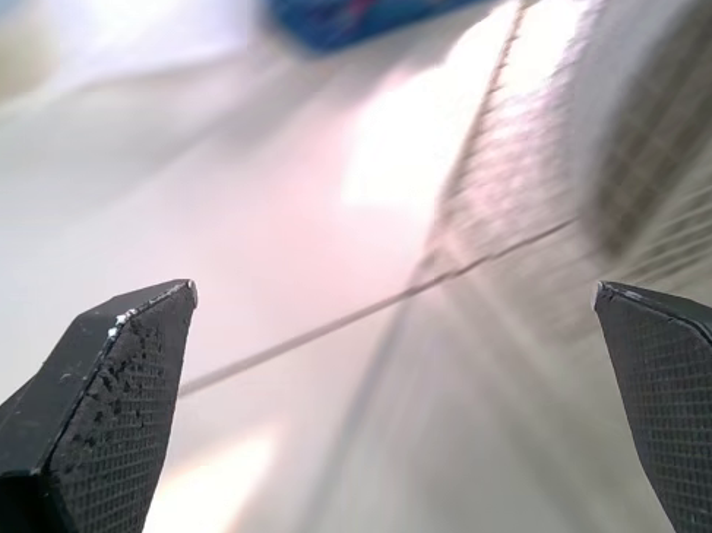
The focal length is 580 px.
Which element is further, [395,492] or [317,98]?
[317,98]

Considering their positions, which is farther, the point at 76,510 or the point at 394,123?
the point at 394,123

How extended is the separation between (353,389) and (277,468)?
0.158ft

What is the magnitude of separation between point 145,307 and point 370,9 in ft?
1.278

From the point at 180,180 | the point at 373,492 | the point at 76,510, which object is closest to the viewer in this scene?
the point at 76,510

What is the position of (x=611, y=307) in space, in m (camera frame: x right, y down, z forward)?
(0.045, 0.007, 0.101)

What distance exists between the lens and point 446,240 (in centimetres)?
31.9

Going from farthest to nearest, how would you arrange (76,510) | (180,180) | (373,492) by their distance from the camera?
(180,180), (373,492), (76,510)

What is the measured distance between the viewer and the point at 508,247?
0.322m

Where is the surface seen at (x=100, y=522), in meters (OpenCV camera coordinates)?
(-0.029, 0.029, 0.065)

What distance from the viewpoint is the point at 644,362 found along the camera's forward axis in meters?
0.090

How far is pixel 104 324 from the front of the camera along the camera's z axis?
0.236 feet

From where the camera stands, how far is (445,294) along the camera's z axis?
0.297m

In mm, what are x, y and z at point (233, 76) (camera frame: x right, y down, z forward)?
(-81, -126, 376)

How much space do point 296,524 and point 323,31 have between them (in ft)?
1.063

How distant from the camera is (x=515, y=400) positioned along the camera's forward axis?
26.5 cm

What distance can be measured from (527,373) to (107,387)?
0.237 metres

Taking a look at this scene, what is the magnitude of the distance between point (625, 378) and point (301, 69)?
344mm

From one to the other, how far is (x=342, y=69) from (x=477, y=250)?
0.170 meters

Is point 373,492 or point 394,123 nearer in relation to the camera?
point 373,492

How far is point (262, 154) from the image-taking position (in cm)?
33.8

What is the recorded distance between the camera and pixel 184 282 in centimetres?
9.6

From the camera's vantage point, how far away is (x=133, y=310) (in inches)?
2.99
